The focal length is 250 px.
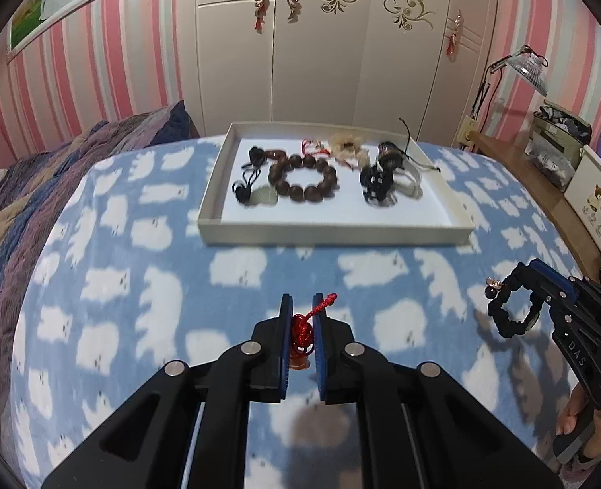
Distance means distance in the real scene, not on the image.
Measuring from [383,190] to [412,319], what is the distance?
180 mm

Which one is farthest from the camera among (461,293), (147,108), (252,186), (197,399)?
(147,108)

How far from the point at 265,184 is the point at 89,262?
10.78 inches

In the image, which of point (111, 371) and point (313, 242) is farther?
point (313, 242)

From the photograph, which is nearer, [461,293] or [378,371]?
[378,371]

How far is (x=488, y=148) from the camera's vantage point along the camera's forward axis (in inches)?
24.04

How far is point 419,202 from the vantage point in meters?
0.349

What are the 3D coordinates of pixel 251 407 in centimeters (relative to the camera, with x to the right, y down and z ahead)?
(-4.1, 13.6, 17.0)

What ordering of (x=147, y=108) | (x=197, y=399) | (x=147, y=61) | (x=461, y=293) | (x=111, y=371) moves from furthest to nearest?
(x=147, y=108) > (x=147, y=61) > (x=461, y=293) > (x=111, y=371) > (x=197, y=399)

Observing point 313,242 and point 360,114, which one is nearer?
point 313,242

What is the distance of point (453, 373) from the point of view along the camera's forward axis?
7.50 inches

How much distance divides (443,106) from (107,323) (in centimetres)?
173.9

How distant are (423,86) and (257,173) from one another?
1339 millimetres

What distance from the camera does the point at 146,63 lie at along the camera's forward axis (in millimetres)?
1066

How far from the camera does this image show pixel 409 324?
0.745 feet

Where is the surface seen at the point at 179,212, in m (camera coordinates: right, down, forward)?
(-0.161, -0.042, 0.297)

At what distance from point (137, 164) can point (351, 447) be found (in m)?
0.511

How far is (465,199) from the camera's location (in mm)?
359

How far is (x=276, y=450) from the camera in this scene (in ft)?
0.479

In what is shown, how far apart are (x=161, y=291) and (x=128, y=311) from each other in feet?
0.148

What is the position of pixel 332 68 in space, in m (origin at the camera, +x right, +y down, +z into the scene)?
(0.166, -0.918, 1.038)

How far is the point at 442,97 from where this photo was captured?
1124 mm

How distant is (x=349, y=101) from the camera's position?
46.50 inches
